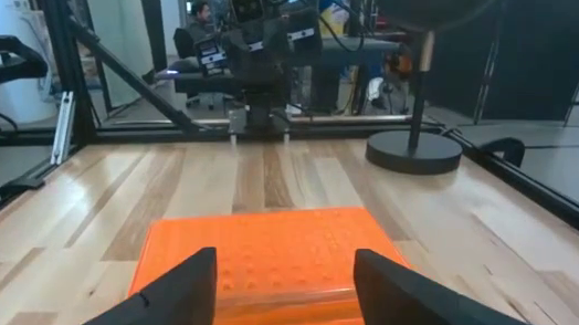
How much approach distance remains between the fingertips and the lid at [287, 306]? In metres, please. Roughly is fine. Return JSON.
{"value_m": 0.11}
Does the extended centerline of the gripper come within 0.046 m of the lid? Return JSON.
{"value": false}
